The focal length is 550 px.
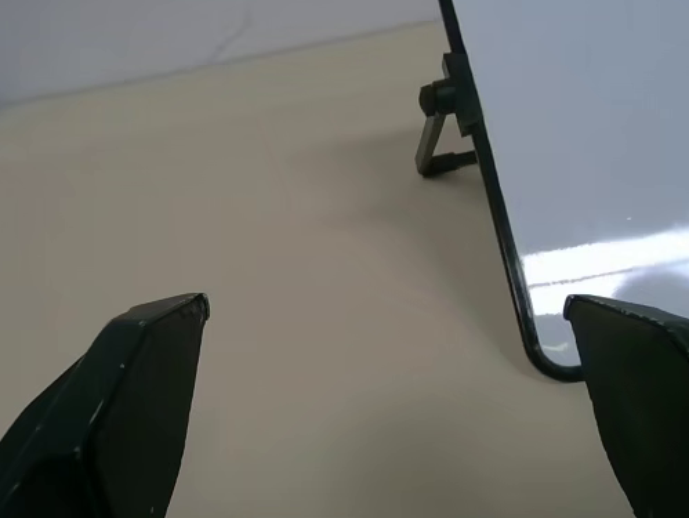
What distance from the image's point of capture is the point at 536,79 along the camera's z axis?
0.655ft

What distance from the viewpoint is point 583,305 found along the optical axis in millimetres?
100

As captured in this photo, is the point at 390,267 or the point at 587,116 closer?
the point at 587,116

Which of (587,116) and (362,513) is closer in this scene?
(362,513)

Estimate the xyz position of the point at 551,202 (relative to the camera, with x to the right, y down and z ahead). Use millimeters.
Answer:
(71, -19, 188)

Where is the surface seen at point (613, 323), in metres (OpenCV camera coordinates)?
(0.044, 0.011, 0.088)

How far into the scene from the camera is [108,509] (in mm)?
62

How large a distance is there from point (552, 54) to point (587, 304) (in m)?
0.137

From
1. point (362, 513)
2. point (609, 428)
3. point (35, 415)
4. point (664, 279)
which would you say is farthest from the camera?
point (664, 279)

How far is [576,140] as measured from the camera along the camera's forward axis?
0.631 feet

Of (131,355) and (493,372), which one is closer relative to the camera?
(131,355)

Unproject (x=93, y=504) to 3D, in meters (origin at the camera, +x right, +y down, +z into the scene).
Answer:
(-0.028, 0.028, 0.061)

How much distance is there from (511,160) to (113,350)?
0.521 feet

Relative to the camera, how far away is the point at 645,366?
0.078 meters

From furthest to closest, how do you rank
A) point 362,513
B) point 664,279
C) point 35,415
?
point 664,279, point 362,513, point 35,415

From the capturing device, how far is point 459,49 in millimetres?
206

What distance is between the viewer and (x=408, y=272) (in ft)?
0.772

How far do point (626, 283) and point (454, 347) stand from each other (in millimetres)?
61

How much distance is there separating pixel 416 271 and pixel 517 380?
0.069 metres

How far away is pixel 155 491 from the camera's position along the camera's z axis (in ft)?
0.243

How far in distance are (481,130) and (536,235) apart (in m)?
0.043

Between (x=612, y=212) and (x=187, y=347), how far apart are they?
0.153 m

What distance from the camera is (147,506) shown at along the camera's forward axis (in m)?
0.071
